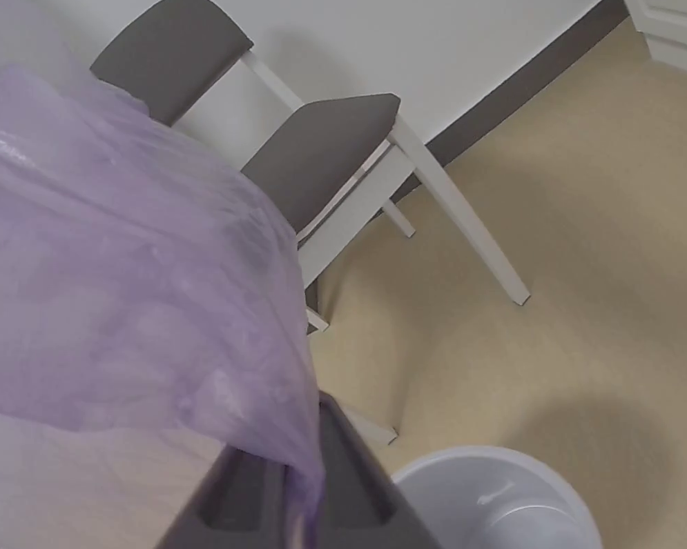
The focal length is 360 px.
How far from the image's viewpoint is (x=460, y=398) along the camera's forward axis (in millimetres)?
596

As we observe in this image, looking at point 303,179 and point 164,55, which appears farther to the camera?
point 164,55

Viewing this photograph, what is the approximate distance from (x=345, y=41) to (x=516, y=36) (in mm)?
442

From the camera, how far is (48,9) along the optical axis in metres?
0.560

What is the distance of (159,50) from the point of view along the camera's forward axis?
52.4 cm

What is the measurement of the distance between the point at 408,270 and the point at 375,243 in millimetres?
179

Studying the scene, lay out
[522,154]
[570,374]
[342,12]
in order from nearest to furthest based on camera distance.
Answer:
[570,374]
[342,12]
[522,154]

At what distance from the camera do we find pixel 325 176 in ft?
1.198

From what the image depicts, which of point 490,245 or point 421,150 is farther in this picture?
point 490,245

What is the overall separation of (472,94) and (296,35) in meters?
0.477

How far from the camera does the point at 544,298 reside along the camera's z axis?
0.585 m

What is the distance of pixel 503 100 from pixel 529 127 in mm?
111

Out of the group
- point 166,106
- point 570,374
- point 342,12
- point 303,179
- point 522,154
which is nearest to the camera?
point 303,179

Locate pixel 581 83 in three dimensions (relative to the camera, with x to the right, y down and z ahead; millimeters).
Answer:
(620, -444, 743)

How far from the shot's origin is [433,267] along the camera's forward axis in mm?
807

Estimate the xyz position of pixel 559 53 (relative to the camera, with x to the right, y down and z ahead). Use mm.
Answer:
(597, -549, 770)

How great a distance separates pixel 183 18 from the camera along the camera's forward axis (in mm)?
514

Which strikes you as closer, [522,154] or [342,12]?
[342,12]

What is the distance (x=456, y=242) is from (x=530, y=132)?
342mm

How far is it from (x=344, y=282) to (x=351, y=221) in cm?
58.8

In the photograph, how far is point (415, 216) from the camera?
947 mm

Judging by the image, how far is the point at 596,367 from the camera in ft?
1.540

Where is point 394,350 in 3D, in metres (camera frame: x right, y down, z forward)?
(0.106, 0.158, 0.752)
